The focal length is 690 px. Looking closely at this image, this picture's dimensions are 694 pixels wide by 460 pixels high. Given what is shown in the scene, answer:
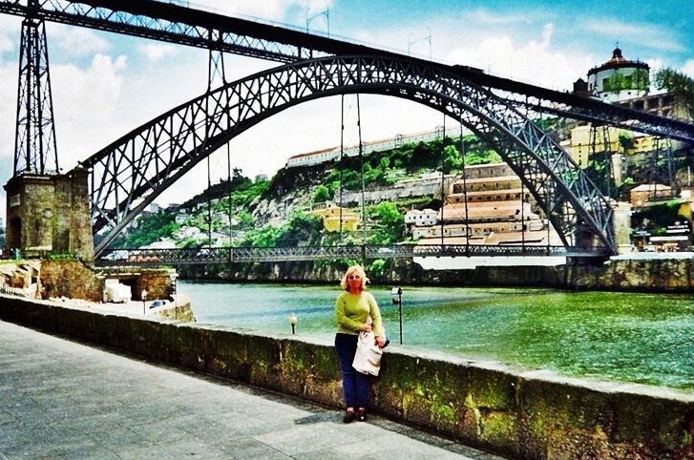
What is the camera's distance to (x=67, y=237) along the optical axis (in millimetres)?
27663

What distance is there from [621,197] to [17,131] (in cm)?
6557

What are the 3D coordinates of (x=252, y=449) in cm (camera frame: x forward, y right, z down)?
(426, -58, 135)

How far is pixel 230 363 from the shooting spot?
21.9 ft

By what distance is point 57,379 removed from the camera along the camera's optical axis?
271 inches

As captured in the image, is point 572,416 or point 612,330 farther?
point 612,330

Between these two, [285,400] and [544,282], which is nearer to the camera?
[285,400]

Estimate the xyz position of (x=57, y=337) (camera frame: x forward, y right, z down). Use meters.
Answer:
(10.83, -4.52, 1.68)

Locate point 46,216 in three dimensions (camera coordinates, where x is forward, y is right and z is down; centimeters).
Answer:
(2711, -1176, -54)

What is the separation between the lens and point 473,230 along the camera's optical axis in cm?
7591

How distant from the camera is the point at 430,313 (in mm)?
32809

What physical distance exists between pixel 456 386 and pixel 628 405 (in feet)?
4.05

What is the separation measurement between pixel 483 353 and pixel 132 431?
57.6 ft

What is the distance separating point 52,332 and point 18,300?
294 centimetres

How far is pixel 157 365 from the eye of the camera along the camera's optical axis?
7.67 meters

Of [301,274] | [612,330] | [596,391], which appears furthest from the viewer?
[301,274]

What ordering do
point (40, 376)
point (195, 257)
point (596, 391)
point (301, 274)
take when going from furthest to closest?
point (301, 274), point (195, 257), point (40, 376), point (596, 391)

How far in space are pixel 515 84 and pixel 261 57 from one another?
18592 mm

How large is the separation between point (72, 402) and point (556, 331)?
2325 cm

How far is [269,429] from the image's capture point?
474 cm

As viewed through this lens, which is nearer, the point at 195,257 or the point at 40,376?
the point at 40,376

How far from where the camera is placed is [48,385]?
658 cm

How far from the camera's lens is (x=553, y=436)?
3812 mm
